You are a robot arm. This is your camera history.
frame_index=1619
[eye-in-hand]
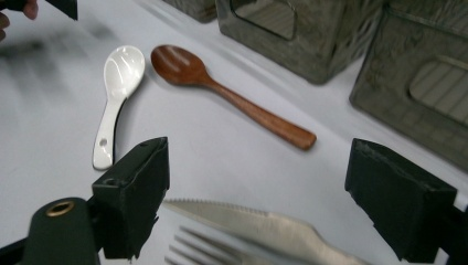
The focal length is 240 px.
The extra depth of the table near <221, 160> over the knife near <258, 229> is 33 mm.
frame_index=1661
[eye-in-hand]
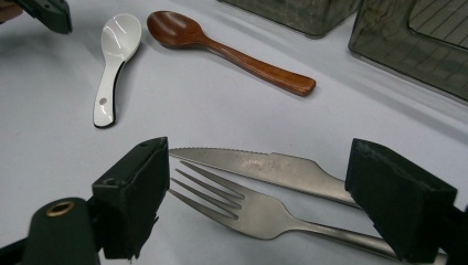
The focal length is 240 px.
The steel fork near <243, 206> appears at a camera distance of 130 mm.
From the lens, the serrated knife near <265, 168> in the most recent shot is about 141 mm away.
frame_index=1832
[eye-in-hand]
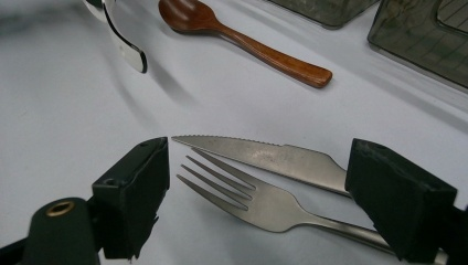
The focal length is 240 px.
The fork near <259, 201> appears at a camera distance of 124 mm.
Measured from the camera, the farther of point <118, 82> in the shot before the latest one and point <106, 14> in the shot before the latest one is point <106, 14> in the shot before the latest one.
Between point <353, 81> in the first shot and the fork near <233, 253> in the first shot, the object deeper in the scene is point <353, 81> in the first shot.
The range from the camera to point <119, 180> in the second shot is 63 mm.
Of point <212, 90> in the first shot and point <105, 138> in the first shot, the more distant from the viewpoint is point <212, 90> in the first shot.
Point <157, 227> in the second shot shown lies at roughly 130 mm from the camera.
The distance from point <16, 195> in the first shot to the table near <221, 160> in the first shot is 155 mm.
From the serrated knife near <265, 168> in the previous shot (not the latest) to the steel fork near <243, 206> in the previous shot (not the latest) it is 26 mm.
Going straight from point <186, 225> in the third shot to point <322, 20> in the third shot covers 191 mm.
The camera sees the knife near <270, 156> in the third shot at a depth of 139 mm.
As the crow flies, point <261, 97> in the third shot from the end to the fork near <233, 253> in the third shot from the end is 127 mm.
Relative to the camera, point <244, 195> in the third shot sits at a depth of 128 mm.
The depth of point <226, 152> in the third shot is 144 mm.
